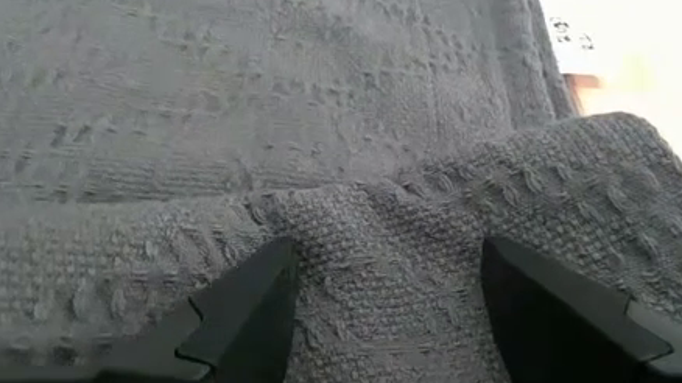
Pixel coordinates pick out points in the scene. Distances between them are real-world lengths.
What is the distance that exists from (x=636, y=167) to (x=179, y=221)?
0.12m

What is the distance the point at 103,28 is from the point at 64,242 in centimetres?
8.1

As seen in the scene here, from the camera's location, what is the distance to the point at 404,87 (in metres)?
0.17

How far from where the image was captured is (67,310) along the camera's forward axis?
0.11 m

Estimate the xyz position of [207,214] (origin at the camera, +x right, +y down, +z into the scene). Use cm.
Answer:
(-3.2, 0.5, 12.3)

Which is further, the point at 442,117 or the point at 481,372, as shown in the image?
the point at 442,117

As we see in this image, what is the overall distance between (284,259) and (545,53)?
0.493 feet

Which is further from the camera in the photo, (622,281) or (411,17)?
(411,17)

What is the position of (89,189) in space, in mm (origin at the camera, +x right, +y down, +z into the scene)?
(-64, -1, 129)

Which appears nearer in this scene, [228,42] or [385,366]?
[385,366]

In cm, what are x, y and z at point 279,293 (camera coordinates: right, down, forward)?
(-1.0, 1.7, 8.5)

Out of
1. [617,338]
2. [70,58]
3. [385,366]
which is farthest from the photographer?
[70,58]

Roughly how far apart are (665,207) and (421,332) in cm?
6.9

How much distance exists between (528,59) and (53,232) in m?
0.17

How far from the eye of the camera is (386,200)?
129mm

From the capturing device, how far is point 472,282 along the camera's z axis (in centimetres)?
12.0

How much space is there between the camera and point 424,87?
171 millimetres

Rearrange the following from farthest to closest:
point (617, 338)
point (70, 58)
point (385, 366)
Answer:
point (70, 58)
point (385, 366)
point (617, 338)

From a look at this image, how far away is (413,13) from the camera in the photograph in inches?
7.66

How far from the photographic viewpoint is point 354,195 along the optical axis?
0.13 meters

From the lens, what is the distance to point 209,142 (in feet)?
0.47

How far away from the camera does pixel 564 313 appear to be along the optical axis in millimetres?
74

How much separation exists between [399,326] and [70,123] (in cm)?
10.4
